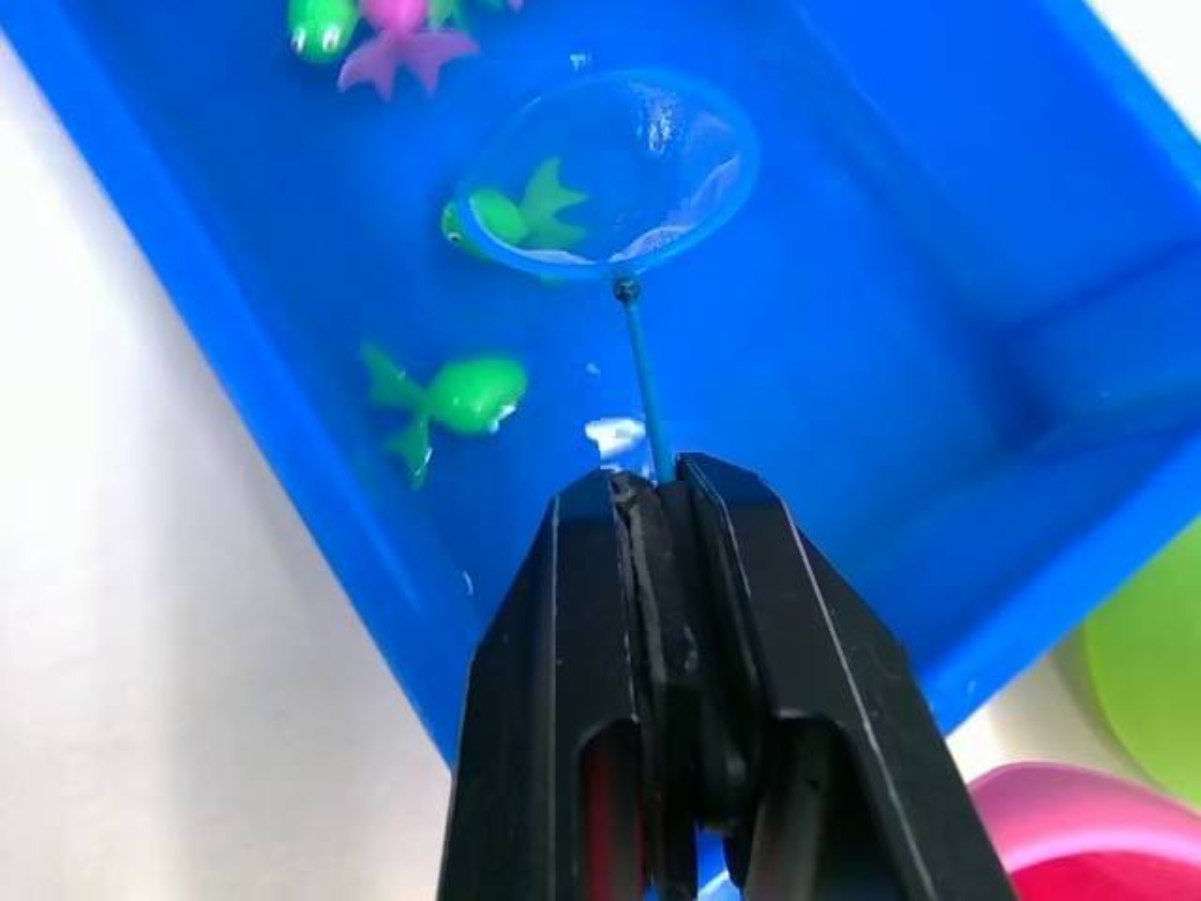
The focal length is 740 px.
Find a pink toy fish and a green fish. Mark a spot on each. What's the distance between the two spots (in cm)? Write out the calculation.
Pink toy fish: at (402, 42), depth ≈ 19.1 cm
Green fish: at (331, 38), depth ≈ 18.3 cm
Offset in the image plane ≈ 1.6 cm
Depth offset = 19.1 − 18.3 = 0.8 cm
Straight-line distance = √(offset in the image plane² + depth offset²) = √(1.6² + 0.8²) = 1.8 cm
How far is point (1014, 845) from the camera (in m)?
0.121
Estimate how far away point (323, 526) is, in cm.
11.7
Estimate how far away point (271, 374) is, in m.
0.121
